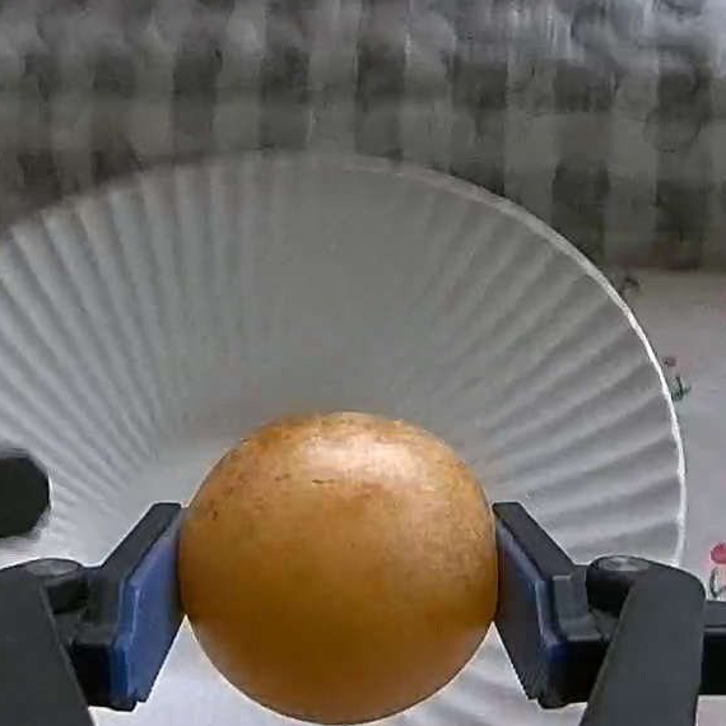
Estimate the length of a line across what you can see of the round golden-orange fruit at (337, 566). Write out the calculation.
Actual size: about 4.3 cm
Opposite edges: (337, 413), (337, 725)
Apparent size = 725 - 413 = 312 px
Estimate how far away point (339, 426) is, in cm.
13.1
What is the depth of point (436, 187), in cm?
25.1
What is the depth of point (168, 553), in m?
0.12
